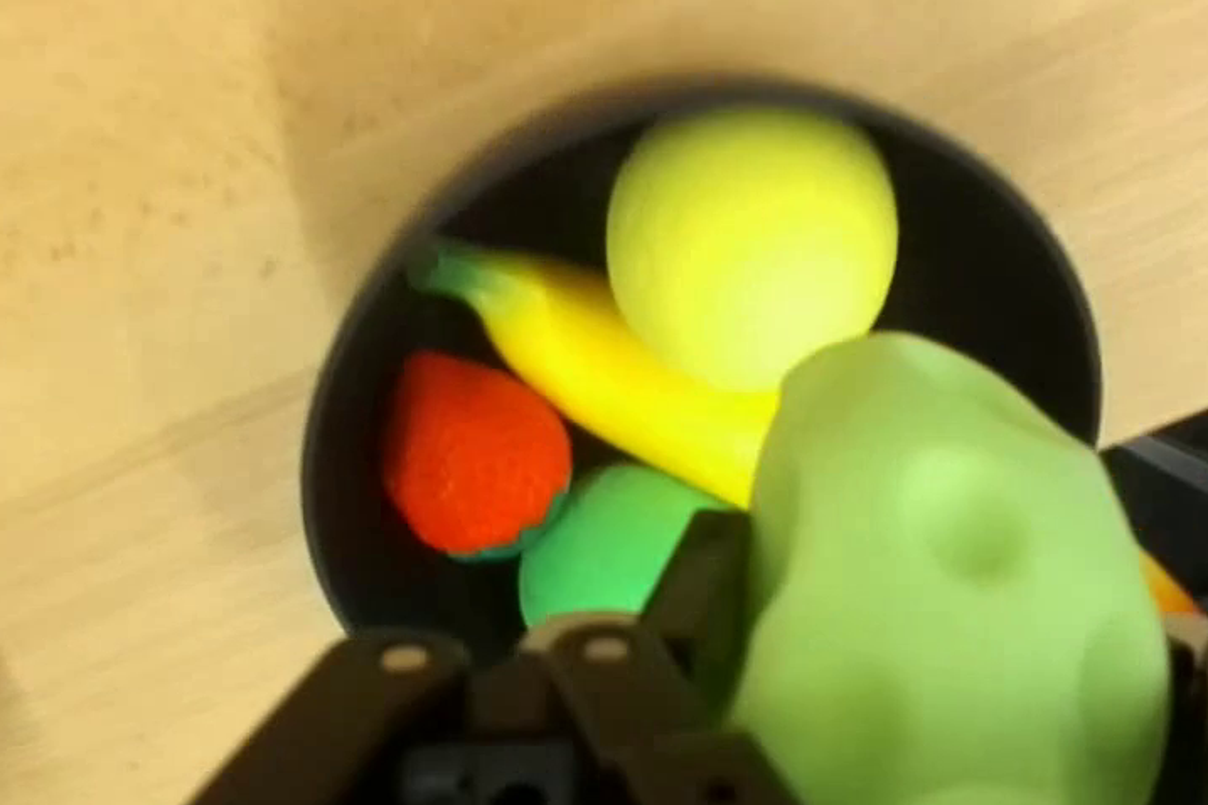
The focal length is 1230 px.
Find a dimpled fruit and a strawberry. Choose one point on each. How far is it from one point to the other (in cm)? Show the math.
Dimpled fruit: pixel (956, 612), depth ≈ 13.4 cm
Strawberry: pixel (475, 450), depth ≈ 30.1 cm
Gap across the image ≈ 8.0 cm
Depth gap = 30.1 - 13.4 = 16.7 cm
Straight-line distance = √(gap across the image² + depth gap²) = √(8.0² + 16.7²) = 18.5 cm
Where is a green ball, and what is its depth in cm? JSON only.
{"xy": [619, 546], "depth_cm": 29.7}
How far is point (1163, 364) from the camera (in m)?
0.34
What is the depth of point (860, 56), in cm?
28.5
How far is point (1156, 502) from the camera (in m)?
1.39
